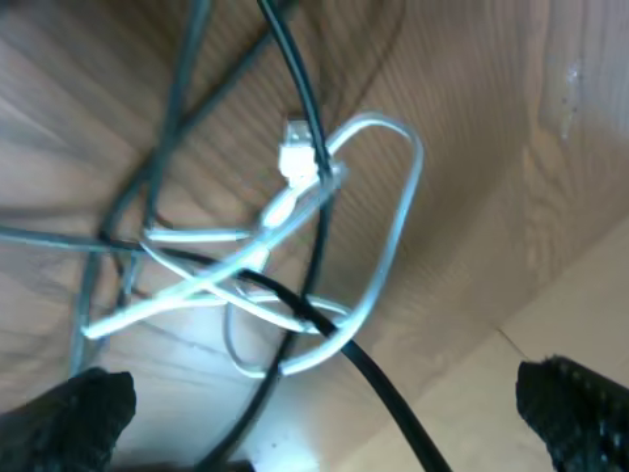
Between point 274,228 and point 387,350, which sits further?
point 387,350

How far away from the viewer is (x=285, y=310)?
27.9 centimetres

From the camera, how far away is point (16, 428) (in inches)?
2.62

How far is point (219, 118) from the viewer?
15.9cm

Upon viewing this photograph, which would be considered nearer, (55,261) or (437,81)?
(55,261)

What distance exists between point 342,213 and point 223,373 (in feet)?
0.476

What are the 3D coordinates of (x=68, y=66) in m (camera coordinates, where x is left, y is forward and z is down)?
(0.070, 0.121, -0.048)

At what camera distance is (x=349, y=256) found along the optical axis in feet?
0.918

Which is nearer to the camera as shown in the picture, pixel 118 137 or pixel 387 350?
pixel 118 137

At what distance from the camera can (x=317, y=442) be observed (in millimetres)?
583

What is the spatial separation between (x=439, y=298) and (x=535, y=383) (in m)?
0.366

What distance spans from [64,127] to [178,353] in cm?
15.7

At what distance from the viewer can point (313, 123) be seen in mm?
177

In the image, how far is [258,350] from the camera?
30.4 cm

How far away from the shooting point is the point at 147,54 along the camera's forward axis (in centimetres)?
13.0

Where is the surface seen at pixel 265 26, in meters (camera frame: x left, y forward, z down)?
(0.017, 0.144, -0.071)

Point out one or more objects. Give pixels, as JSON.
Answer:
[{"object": "thin black cord", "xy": [392, 401]}]

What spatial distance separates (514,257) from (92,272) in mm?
458
